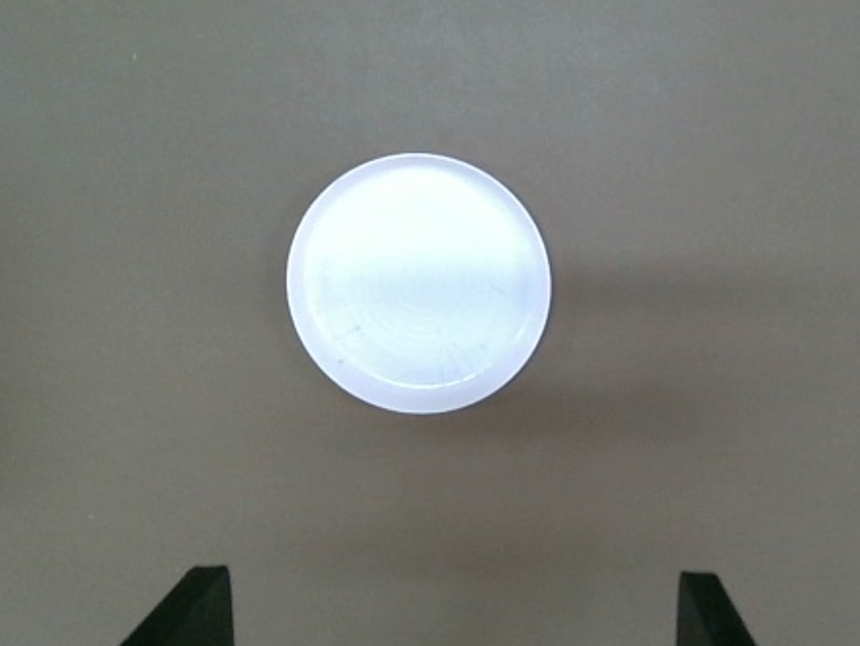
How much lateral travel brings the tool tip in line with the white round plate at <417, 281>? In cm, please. The side-to-side move that centers the gripper on the white round plate at <417, 281> is 5.3 centimeters left.
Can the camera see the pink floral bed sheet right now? No.
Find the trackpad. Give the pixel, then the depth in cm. The camera can't see the trackpad from here.
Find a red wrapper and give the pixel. I can't tell, because I don't see any red wrapper.
